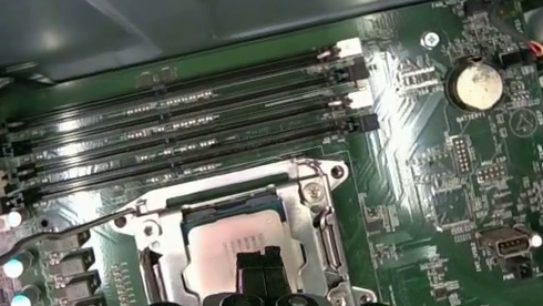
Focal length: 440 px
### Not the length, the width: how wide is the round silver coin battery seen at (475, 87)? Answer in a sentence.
In reality, the round silver coin battery seen at (475, 87) is 22mm wide.

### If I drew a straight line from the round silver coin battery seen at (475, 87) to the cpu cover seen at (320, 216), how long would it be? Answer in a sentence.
The round silver coin battery seen at (475, 87) and the cpu cover seen at (320, 216) sit about 85mm from each other.

